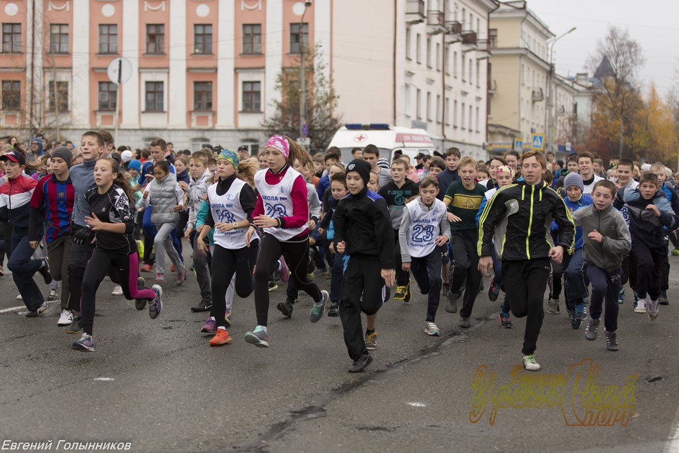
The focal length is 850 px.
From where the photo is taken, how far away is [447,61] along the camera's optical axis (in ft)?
190

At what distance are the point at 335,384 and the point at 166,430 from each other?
1.69 metres

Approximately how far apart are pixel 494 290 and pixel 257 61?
123 ft

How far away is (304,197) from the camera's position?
8086 millimetres

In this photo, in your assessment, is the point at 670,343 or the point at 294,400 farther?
the point at 670,343

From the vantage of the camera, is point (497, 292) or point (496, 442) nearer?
point (496, 442)

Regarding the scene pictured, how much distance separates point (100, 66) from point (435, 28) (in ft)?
67.0

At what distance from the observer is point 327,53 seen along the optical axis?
46.1 metres

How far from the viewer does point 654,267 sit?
9812mm

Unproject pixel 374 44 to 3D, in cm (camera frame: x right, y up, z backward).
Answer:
(197, 1011, -4747)

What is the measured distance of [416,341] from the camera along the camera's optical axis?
8.53 metres

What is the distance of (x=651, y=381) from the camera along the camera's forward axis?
6.98m

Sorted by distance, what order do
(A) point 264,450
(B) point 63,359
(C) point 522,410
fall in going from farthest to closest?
(B) point 63,359 > (C) point 522,410 > (A) point 264,450

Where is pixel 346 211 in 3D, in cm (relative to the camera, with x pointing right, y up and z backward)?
(6, 13, -750)

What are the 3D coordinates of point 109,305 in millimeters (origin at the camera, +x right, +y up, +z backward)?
(-2883, -987, -10672)

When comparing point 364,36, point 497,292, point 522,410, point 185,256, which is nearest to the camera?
point 522,410

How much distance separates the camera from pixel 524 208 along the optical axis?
299 inches

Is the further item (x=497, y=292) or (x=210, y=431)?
(x=497, y=292)

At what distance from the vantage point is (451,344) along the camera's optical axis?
8.41m

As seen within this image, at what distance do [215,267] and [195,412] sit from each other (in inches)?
100

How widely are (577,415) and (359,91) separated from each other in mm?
42603

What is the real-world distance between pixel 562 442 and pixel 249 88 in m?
42.8

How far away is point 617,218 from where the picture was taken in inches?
332
